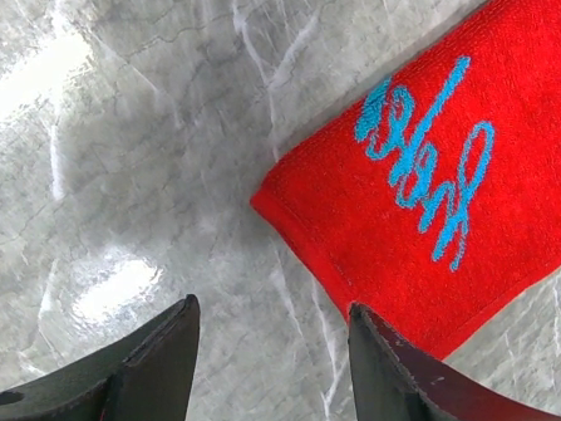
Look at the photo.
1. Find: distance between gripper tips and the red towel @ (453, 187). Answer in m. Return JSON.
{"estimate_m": 0.102}
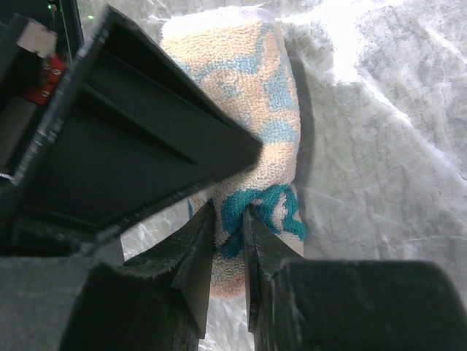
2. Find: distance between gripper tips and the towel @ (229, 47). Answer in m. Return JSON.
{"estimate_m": 0.077}
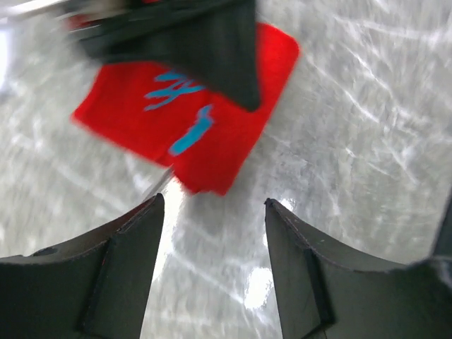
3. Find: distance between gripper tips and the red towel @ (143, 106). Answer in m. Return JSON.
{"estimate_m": 0.126}
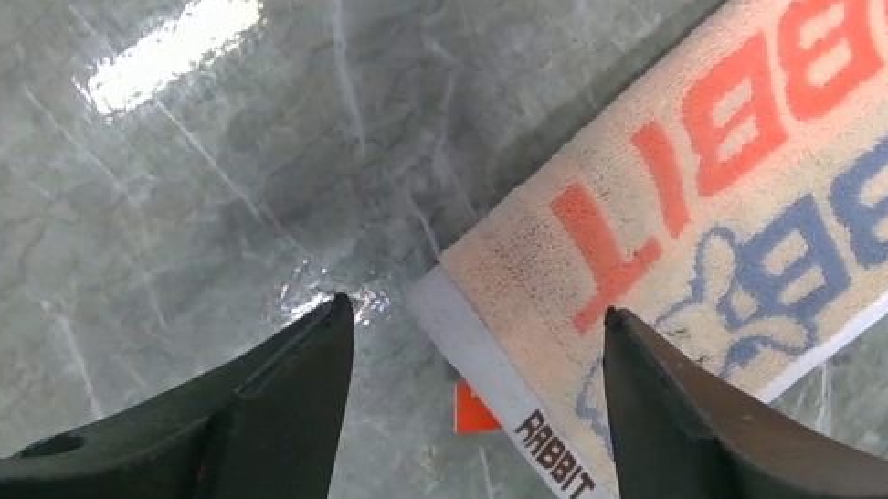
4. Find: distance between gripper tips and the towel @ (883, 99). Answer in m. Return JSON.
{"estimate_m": 0.161}
